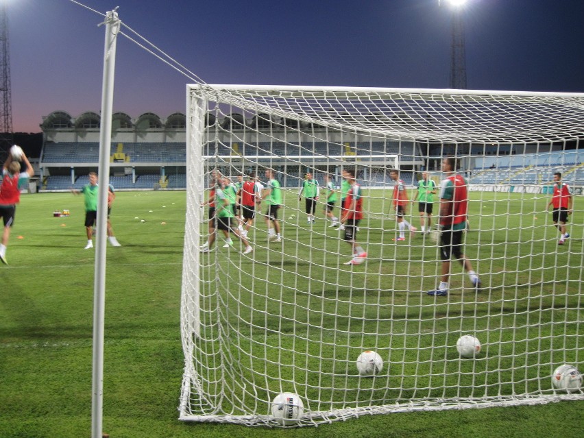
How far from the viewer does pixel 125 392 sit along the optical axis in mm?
3580

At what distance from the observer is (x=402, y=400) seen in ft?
11.6

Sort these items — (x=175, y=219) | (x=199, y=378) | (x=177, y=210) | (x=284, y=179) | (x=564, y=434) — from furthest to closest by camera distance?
(x=177, y=210) → (x=175, y=219) → (x=284, y=179) → (x=199, y=378) → (x=564, y=434)

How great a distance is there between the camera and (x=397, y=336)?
15.5 feet

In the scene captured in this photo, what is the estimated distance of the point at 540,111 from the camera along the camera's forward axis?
5.38 metres

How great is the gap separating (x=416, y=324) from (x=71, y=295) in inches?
182

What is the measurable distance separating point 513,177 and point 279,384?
13.1 feet

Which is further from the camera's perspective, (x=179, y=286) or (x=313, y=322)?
(x=179, y=286)

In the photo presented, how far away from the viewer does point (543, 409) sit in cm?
337

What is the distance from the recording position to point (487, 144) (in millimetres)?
4430

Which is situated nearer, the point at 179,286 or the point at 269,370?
the point at 269,370

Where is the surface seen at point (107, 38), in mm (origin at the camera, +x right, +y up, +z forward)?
(-1000, 980, 2510)

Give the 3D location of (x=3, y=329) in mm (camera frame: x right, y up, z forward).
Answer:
(-3124, -1193, 4992)

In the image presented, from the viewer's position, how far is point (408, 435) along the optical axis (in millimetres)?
3006

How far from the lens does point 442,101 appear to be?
4.82 metres

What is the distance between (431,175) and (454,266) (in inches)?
103

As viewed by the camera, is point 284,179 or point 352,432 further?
point 284,179

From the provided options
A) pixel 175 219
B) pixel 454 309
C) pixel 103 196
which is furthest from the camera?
pixel 175 219

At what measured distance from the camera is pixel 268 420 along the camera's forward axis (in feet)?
10.5

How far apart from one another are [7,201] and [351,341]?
6660 millimetres

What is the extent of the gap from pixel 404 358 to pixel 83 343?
3.09m

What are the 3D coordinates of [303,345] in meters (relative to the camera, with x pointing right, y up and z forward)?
(0.12, -1.24, 4.50)

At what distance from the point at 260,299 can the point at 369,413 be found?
3.03 metres
